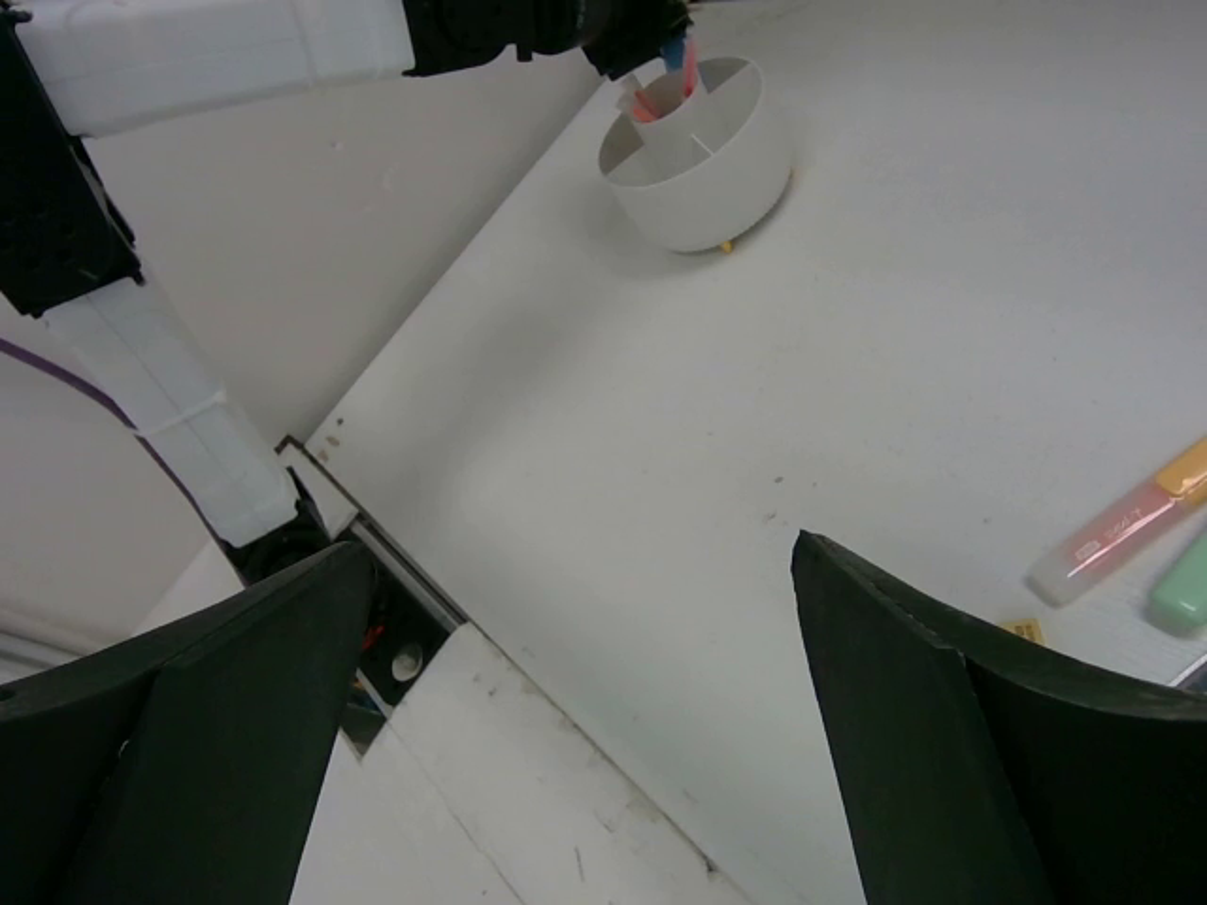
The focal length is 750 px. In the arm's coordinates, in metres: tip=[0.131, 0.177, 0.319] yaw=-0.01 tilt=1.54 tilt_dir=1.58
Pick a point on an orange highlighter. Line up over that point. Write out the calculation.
Orange highlighter: at (1172, 494)
Going straight down, the gripper lands at: (912, 829)
Offset right in the image ≈ 0.159 m
Offset up in the image ≈ 0.130 m
Image right, in the arm's axes = (cos(yaw), sin(yaw)) = (cos(-0.01), sin(-0.01)) = (1.000, -0.010)
Image up, in the arm's axes = (-sin(yaw), cos(yaw)) = (0.010, 1.000)
Move = offset right * image right + offset up * image up = 0.159 * (1.000, -0.010) + 0.130 * (0.010, 1.000) = (0.160, 0.128) m
Goal = tip + move = (0.131, 0.177) + (0.160, 0.128) = (0.291, 0.305) m
Length of the move = sqrt(0.160^2 + 0.128^2) = 0.205 m
Lined up before the move (within 0.02 m)? 0.205 >= 0.02, so no
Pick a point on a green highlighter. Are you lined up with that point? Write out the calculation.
Green highlighter: at (1179, 594)
Going straight down, the gripper lands at: (912, 829)
Offset right in the image ≈ 0.142 m
Offset up in the image ≈ 0.080 m
Image right, in the arm's axes = (cos(yaw), sin(yaw)) = (cos(-0.01), sin(-0.01)) = (1.000, -0.010)
Image up, in the arm's axes = (-sin(yaw), cos(yaw)) = (0.010, 1.000)
Move = offset right * image right + offset up * image up = 0.142 * (1.000, -0.010) + 0.080 * (0.010, 1.000) = (0.143, 0.079) m
Goal = tip + move = (0.131, 0.177) + (0.143, 0.079) = (0.274, 0.256) m
Length of the move = sqrt(0.143^2 + 0.079^2) = 0.163 m
Lined up (within 0.02 m)? 0.163 >= 0.02, so no
